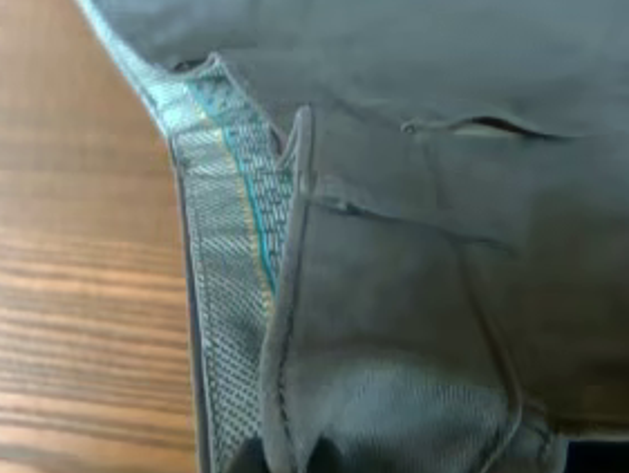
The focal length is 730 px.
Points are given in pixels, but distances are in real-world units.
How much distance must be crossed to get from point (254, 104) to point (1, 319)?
166 mm

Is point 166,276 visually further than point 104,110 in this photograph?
Yes

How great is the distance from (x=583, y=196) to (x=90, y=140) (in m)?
0.249

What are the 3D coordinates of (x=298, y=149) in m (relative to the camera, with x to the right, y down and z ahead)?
(-0.007, -0.040, 0.329)

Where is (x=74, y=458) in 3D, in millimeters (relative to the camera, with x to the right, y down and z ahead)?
(-129, 119, 389)

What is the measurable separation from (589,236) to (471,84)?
9.8cm

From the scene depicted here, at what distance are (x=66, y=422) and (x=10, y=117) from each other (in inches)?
6.36

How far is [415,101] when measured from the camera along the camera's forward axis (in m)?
0.364

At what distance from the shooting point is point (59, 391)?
0.377 m

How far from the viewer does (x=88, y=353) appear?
37.5 cm

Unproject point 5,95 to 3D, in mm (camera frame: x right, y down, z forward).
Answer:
(-143, -66, 331)

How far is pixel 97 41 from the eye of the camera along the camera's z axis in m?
0.334

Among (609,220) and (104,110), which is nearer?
(104,110)

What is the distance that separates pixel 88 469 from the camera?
0.393 metres

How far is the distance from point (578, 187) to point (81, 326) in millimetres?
265

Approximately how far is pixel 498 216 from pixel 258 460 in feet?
0.966

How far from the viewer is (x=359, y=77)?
35.6cm

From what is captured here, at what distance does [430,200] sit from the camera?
346 millimetres

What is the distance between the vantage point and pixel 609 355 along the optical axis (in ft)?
1.162

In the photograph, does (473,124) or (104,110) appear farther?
(473,124)

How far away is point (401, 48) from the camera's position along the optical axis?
363mm
